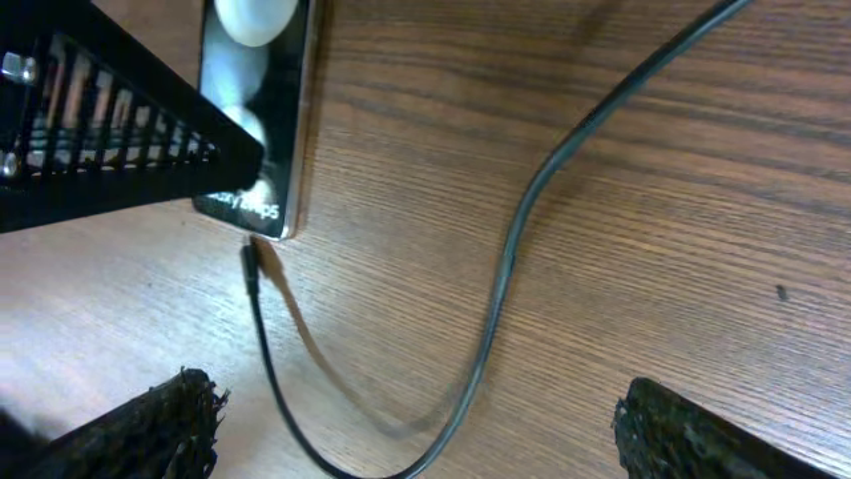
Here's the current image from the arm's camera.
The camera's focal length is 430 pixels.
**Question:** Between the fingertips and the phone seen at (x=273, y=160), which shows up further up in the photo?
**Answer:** In the photo, the phone seen at (x=273, y=160) appears further up.

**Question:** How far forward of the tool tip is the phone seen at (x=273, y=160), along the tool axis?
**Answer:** 0.131 meters ahead.

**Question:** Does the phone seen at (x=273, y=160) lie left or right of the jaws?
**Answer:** Looks like left.

